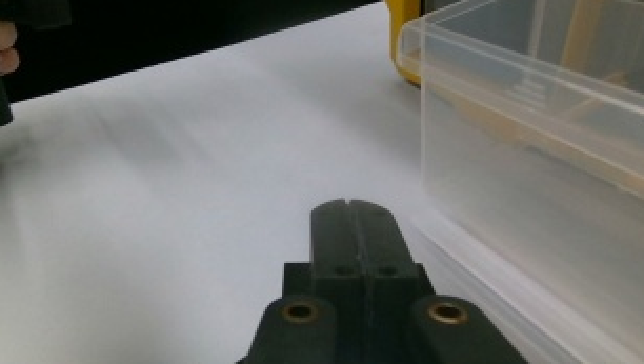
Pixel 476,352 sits 6 cm from the camera.
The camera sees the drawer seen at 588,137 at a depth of 12 cm.
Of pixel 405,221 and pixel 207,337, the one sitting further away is pixel 405,221.
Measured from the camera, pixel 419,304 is 7 cm away.
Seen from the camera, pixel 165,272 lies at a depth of 22 cm.
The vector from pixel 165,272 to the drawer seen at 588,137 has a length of 18 cm.
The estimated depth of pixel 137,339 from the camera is 19 cm.
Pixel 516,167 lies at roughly 17 cm from the camera.
